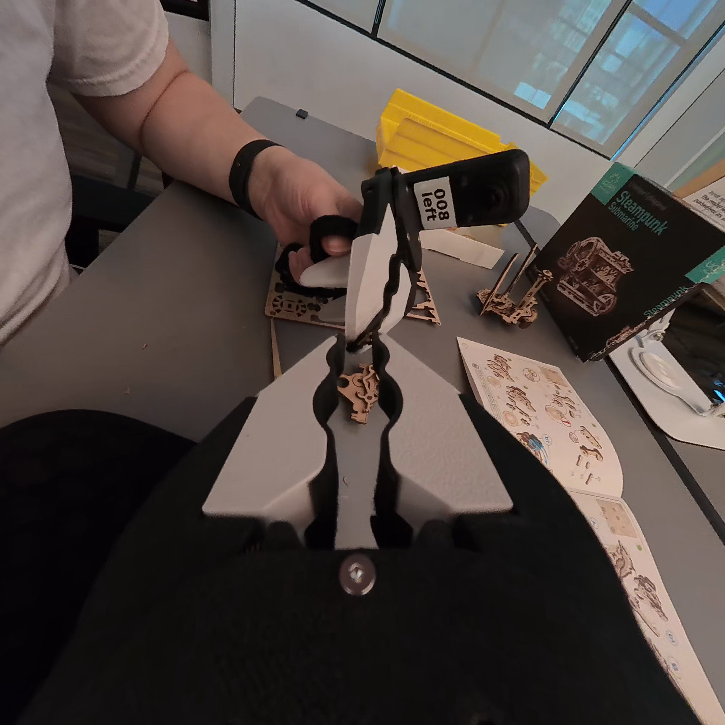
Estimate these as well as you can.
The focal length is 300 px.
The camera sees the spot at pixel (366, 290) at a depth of 0.16 m.
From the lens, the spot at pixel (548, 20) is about 2.07 m away.
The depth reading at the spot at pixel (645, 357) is 0.44 m.
